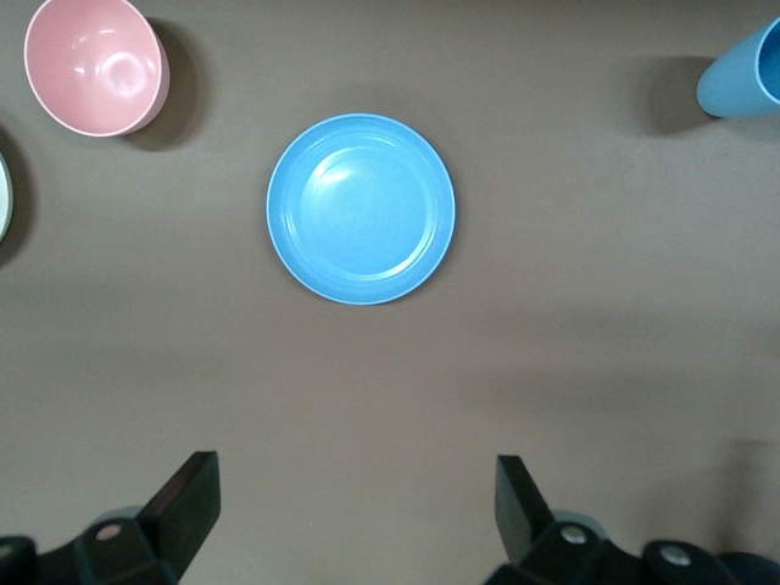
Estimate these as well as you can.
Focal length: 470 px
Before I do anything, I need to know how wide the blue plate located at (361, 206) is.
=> It's about 19.9 centimetres across.
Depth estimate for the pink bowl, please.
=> Somewhere near 49.2 centimetres.
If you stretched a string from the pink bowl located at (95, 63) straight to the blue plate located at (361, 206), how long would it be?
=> approx 31.6 centimetres
